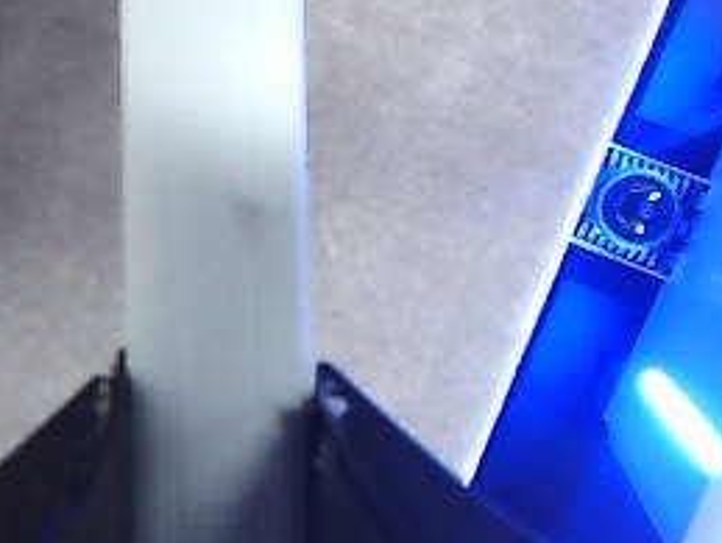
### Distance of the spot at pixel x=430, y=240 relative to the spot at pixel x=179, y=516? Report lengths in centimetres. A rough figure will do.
14cm

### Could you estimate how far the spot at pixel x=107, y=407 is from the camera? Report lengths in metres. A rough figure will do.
0.12m

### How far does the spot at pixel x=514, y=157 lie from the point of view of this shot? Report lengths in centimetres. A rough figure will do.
25cm

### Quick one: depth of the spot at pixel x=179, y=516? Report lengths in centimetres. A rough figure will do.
12cm

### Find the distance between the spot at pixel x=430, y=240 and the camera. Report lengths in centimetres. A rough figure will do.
25cm

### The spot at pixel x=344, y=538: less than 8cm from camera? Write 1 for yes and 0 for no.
0

